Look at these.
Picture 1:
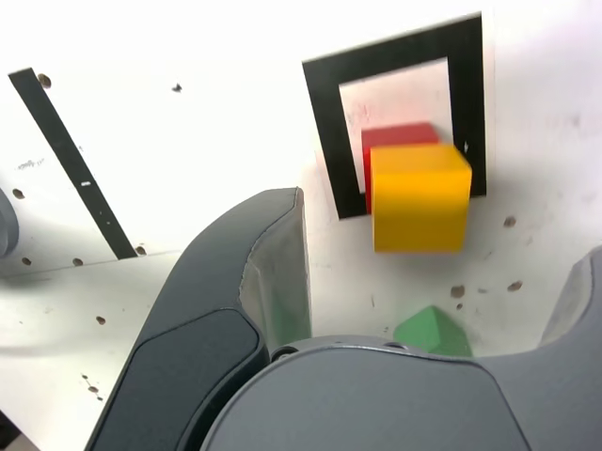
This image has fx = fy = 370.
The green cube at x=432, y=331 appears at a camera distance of 26.6 cm.
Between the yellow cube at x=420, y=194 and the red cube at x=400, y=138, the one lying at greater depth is the red cube.
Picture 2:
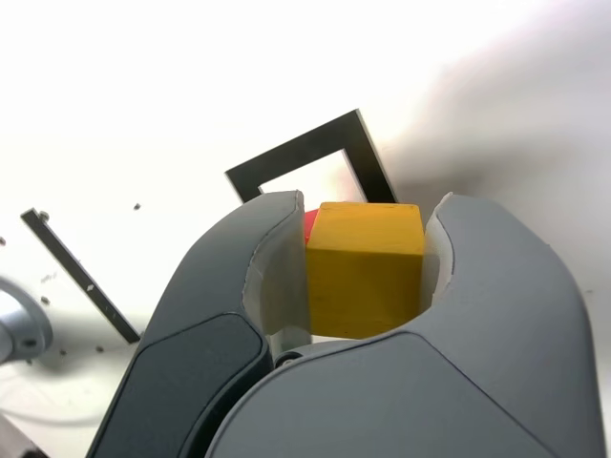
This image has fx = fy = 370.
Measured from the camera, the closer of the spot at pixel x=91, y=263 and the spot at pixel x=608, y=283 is the spot at pixel x=608, y=283.
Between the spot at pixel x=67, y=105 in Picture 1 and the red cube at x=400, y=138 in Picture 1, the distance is 21.8 cm.
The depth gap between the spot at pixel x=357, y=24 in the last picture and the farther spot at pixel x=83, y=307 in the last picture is 15.2 cm.
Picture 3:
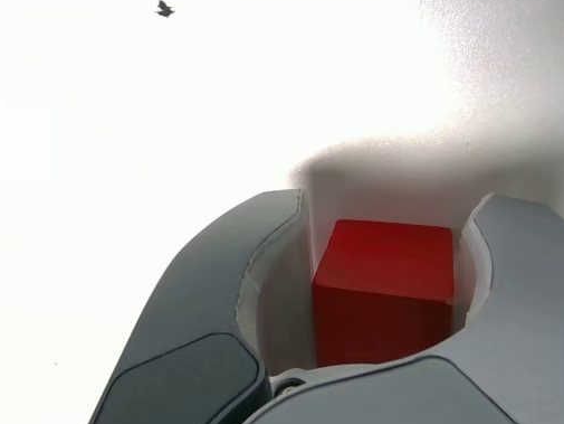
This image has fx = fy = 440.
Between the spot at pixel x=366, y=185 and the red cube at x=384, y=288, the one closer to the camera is the red cube at x=384, y=288.
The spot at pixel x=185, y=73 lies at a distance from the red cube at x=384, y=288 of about 9.5 cm.
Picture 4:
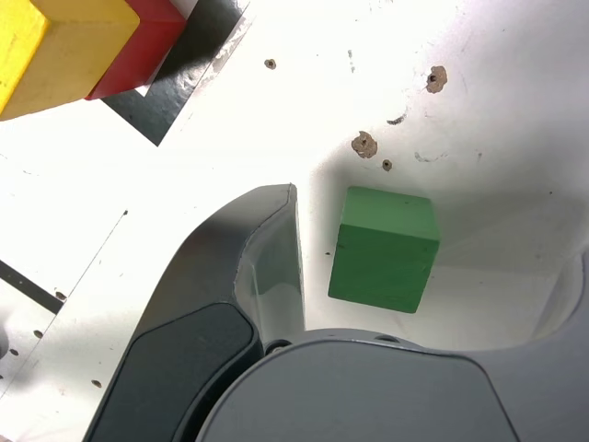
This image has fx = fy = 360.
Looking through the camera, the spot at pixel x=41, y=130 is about 20.1 cm away.
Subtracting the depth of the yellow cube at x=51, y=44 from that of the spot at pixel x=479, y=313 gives 10.5 cm.
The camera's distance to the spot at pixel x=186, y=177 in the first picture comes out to 25.9 cm.
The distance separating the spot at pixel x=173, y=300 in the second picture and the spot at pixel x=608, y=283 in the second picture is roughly 27.0 cm.
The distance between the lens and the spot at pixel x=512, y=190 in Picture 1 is 23.3 cm.
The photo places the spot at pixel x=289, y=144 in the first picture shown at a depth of 23.8 cm.
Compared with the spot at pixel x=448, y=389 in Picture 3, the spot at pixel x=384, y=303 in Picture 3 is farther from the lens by 6.0 cm.
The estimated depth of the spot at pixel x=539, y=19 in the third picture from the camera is 10.9 cm.
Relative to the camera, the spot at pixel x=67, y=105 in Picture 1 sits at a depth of 24.4 cm.
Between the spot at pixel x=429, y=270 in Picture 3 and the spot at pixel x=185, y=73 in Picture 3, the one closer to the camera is the spot at pixel x=429, y=270 in Picture 3.
